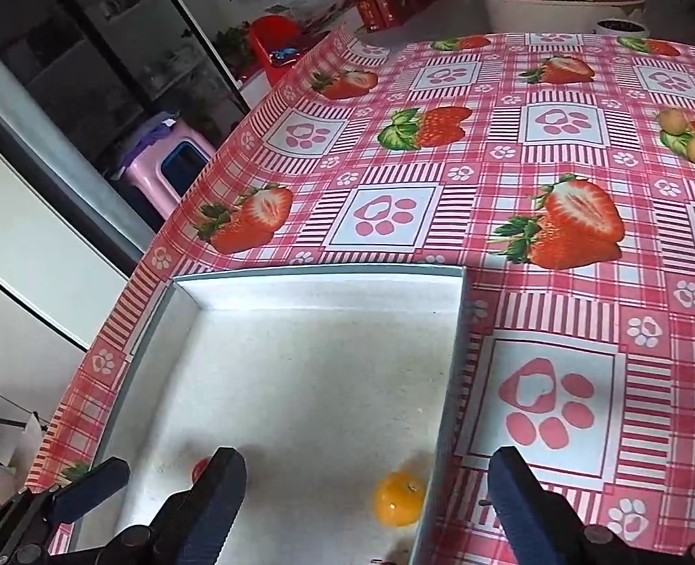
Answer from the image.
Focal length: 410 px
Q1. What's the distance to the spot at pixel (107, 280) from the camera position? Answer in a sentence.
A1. In camera coordinates, the spot at pixel (107, 280) has a depth of 1.144 metres.

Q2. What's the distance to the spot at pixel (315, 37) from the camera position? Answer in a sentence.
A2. In camera coordinates, the spot at pixel (315, 37) has a depth of 1.853 metres.

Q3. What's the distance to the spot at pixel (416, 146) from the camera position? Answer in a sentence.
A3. In camera coordinates, the spot at pixel (416, 146) has a depth of 0.335 metres.

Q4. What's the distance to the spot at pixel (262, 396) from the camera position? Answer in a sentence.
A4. In camera coordinates, the spot at pixel (262, 396) has a depth of 0.224 metres.

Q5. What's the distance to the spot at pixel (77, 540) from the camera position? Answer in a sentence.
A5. In camera coordinates, the spot at pixel (77, 540) has a depth of 0.176 metres.

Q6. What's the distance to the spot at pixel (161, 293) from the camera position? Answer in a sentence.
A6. In camera coordinates, the spot at pixel (161, 293) has a depth of 0.302 metres.

